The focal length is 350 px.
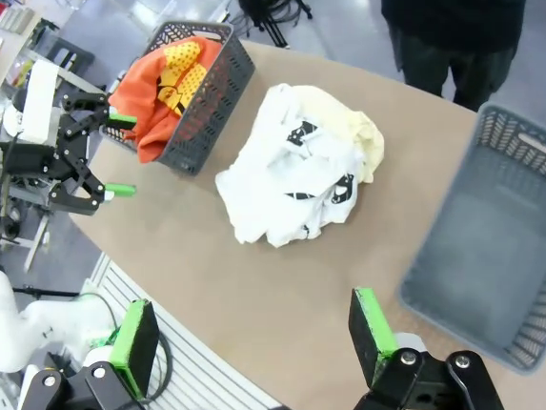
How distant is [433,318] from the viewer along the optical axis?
37.7 cm

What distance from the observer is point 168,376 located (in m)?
0.776

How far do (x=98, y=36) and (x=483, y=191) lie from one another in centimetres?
325.6

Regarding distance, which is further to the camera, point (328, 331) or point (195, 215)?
point (195, 215)

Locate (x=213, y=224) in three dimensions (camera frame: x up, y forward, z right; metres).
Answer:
(-0.037, 0.657, -0.113)

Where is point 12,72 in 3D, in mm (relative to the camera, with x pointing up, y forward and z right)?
(1569, 3014, -3025)

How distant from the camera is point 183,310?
25.27 inches

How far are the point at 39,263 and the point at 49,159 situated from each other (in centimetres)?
247.0

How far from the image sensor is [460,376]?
8.1 cm

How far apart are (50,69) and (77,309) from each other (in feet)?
2.498

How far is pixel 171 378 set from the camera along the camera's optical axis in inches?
30.50

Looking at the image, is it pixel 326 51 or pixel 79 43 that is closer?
pixel 326 51

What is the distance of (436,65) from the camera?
0.744 meters

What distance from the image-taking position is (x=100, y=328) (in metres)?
0.829

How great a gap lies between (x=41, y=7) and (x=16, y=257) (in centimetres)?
364.7

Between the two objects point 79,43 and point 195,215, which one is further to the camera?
point 79,43

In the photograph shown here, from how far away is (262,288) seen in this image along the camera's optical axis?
0.591 m

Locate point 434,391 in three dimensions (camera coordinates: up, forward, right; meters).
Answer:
(-0.055, 0.084, 0.048)

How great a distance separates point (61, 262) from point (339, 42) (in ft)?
7.350

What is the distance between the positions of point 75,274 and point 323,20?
2172 mm

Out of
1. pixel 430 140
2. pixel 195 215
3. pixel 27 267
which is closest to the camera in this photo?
pixel 430 140

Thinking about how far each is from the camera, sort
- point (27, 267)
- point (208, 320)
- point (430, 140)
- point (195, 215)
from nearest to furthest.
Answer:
1. point (430, 140)
2. point (208, 320)
3. point (195, 215)
4. point (27, 267)

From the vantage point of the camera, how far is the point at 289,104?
1.878 feet
